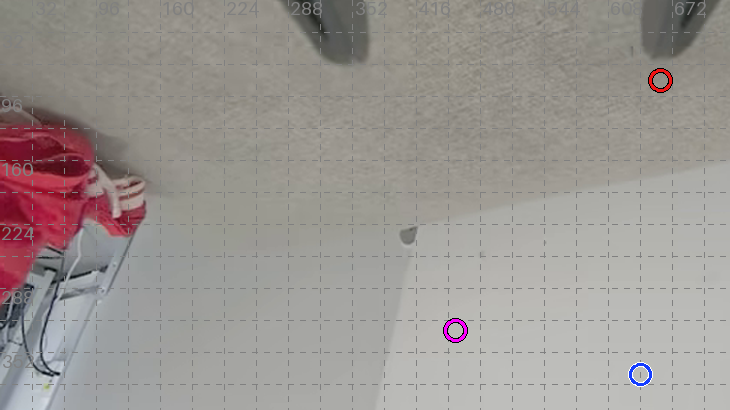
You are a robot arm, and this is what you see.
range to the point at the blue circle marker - 467 millimeters
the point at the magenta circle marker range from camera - 631 millimeters
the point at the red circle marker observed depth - 243 millimeters
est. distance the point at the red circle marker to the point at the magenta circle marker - 421 millimeters
